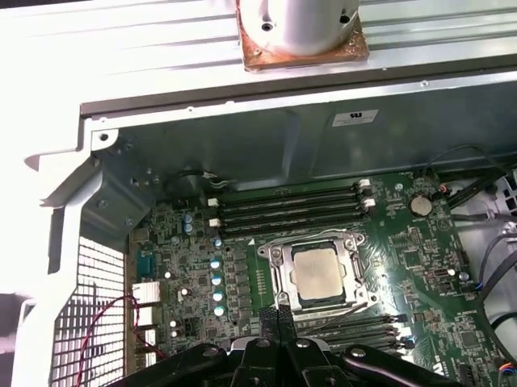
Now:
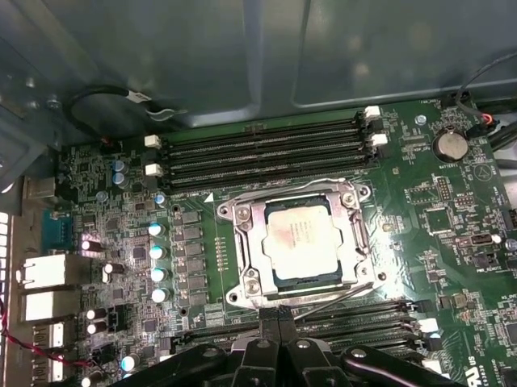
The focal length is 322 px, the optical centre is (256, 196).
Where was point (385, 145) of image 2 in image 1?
[374, 206]
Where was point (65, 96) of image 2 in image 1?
[163, 176]
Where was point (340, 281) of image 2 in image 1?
[344, 301]
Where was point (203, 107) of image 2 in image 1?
[248, 179]
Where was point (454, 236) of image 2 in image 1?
[423, 270]
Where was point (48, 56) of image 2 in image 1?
[164, 157]
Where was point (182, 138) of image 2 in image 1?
[231, 199]
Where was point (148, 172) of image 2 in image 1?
[211, 224]
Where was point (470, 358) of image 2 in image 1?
[436, 356]
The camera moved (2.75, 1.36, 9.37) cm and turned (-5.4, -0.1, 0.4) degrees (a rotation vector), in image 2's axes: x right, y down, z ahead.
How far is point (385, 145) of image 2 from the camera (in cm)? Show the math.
Match in image 1: (374, 206)
Lens distortion: small
Corrected for the turn = (374, 206) rotated by (5.4, 0.1, -0.4) degrees = (375, 175)
Shift in y = 175 - 145 = 30 px
Pixels from centre = 175 - 196 = -21 px
Depth = (focal length * move down - pixels from centre * move ahead) / shift = (322 * 1.36 - (-21) * 9.37) / 30 = (437.92 - (-196.77)) / 30 = 634.69 / 30 = 21.2 cm
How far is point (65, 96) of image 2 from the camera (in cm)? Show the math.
Match in image 1: (163, 176)
Lens distortion: small
Corrected for the turn = (163, 176) rotated by (5.4, 0.1, -0.4) degrees = (162, 146)
Shift in x = 162 - 65 = 97 px
Pixels from centre = 162 - 256 = -94 px
Depth = (focal length * move right - pixels from centre * move ahead) / shift = (322 * 2.75 - (-94) * 9.37) / 97 = (885.5 - (-880.78)) / 97 = 1766.28 / 97 = 18.2 cm
